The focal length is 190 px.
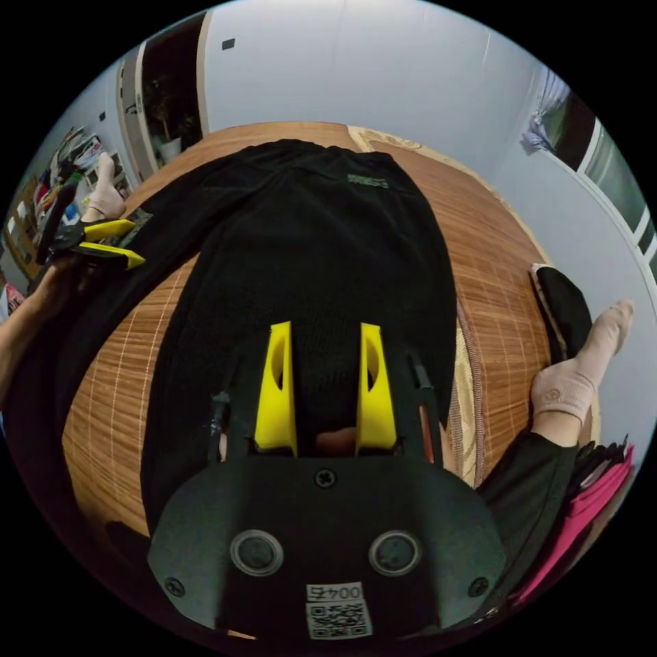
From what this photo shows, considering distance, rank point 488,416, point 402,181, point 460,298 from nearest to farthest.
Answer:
point 488,416 → point 460,298 → point 402,181

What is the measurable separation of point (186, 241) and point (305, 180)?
24.5cm

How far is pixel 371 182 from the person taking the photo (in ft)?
1.070

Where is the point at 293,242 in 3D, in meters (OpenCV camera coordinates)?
(-0.047, -0.117, 0.227)

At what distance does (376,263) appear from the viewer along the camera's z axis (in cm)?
22.5

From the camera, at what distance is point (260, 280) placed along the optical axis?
7.90 inches

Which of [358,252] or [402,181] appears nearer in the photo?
[358,252]

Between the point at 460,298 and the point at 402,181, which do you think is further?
the point at 402,181

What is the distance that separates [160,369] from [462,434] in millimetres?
339

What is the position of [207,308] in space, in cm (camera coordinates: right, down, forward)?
(-13.6, -2.8, 18.6)

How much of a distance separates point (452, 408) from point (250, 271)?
0.279m

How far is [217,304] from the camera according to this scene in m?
0.188

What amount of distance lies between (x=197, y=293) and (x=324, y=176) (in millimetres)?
332

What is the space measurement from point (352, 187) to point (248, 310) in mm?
310

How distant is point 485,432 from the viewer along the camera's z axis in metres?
0.167

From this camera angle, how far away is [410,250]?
240 millimetres

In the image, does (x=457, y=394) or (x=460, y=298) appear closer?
(x=457, y=394)

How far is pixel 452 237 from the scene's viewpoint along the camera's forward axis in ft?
0.994

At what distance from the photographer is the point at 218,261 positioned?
0.679 feet

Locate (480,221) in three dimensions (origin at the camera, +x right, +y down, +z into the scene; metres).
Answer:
(0.424, -0.317, 0.383)

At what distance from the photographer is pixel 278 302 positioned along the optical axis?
7.66 inches

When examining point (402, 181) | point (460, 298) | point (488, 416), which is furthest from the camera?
point (402, 181)

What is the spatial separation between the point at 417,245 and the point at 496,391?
237 millimetres
